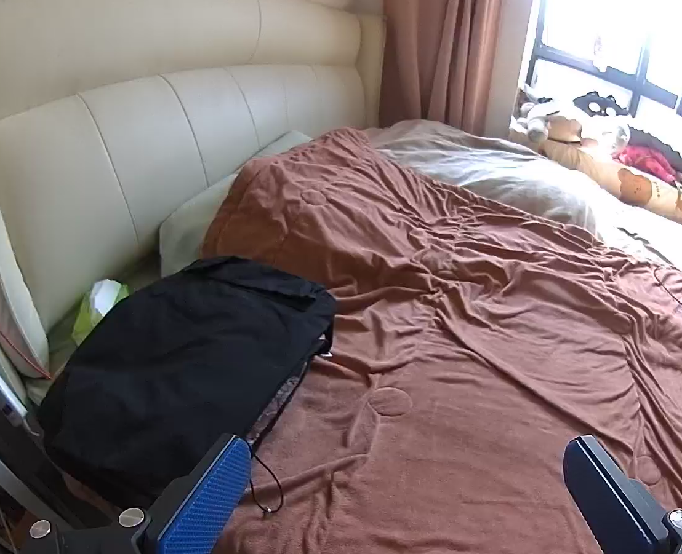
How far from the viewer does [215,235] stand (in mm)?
656

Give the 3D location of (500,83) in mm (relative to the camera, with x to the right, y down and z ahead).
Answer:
(661, -890, 1431)

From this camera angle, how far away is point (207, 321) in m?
0.37

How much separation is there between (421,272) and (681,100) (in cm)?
211.0

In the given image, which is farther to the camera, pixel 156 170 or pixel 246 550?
pixel 156 170

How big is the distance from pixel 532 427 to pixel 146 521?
0.49 metres

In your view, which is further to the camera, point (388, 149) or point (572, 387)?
point (388, 149)

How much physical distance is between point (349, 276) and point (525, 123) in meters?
1.37

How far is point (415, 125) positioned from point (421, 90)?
306 millimetres

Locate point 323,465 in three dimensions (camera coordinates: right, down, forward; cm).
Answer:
(-2.4, 20.2, 37.4)

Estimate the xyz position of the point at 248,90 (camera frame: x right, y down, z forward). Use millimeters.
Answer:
(-256, -492, 892)

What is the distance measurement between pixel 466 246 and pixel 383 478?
1.991 ft

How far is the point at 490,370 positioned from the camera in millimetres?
524

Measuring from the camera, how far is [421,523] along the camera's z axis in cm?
32.0

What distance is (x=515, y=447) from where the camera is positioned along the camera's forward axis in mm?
403

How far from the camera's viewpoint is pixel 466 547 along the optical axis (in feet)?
0.95

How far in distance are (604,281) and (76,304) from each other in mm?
1126

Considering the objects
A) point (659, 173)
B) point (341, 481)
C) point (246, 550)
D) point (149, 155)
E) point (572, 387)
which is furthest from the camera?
point (659, 173)

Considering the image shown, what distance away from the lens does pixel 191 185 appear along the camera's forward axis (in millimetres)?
762

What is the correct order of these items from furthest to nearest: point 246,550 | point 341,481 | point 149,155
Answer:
point 149,155, point 341,481, point 246,550

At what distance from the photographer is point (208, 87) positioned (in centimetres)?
77.5

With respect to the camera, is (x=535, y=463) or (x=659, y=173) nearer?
(x=535, y=463)

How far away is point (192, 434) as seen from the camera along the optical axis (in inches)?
9.71
